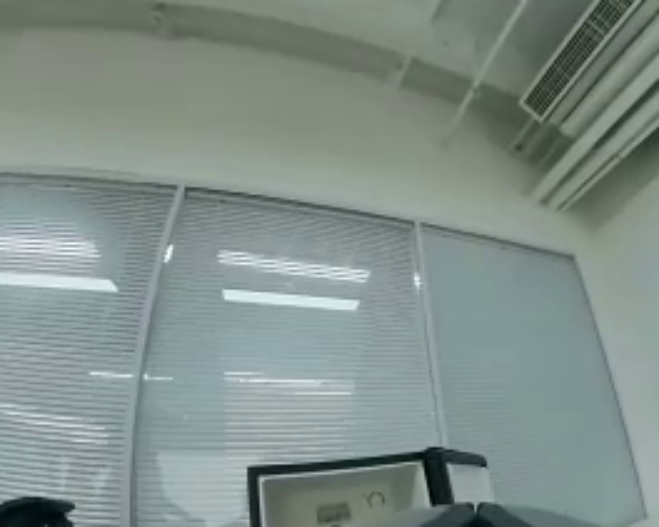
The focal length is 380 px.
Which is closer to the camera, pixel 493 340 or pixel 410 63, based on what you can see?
pixel 493 340

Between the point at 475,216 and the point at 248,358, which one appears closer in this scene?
the point at 248,358

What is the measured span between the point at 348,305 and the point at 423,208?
0.729m

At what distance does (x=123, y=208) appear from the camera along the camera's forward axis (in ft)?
5.582

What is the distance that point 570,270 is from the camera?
1994mm

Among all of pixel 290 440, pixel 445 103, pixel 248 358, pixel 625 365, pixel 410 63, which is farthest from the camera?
pixel 445 103

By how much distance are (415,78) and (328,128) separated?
828mm

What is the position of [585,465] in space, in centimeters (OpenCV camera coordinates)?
(116.6, 97.7, 134.1)

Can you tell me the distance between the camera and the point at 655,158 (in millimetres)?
1735

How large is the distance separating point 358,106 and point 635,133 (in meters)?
1.637

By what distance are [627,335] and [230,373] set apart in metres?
2.077

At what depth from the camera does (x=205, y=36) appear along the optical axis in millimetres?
2399

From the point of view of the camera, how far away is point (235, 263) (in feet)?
5.421

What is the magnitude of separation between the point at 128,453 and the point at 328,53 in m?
2.411

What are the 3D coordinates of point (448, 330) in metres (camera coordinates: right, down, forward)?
(0.528, 0.306, 1.637)

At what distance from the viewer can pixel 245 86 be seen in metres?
2.242

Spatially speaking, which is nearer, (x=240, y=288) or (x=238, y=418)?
(x=238, y=418)

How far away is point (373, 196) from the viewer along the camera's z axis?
1971mm

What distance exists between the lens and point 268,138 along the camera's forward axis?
205.1 centimetres

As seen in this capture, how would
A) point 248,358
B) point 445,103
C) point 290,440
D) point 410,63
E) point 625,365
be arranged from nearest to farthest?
point 290,440, point 248,358, point 625,365, point 410,63, point 445,103

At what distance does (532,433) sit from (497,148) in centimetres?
194.7

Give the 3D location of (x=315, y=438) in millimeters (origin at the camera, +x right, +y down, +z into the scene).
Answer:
(-76, 624, 1313)

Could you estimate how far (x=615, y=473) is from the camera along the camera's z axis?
1.325 m
